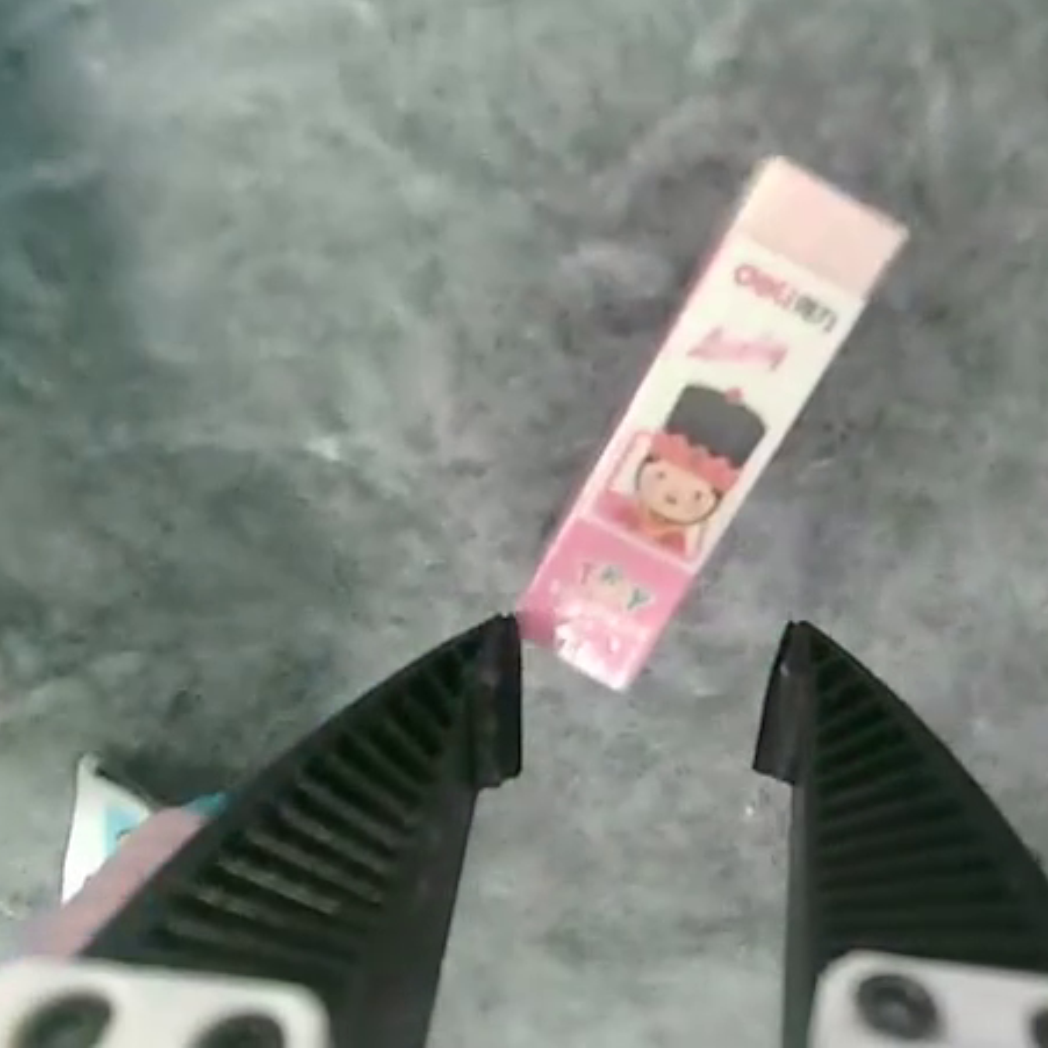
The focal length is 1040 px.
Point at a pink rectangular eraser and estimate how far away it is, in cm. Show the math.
Pixel: (779, 293)
Opposite edges: (565, 658), (838, 191)
Size in pixels = sqrt((838 - 565)^2 + (658 - 191)^2) = 541 px
Physical size: about 5.8 cm
Depth = focal length * physical size / size in pixels = 1040 * 5.8 / 541 = 11.1 cm
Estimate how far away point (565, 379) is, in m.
0.12
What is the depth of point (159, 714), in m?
0.14
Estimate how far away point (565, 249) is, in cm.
12.0
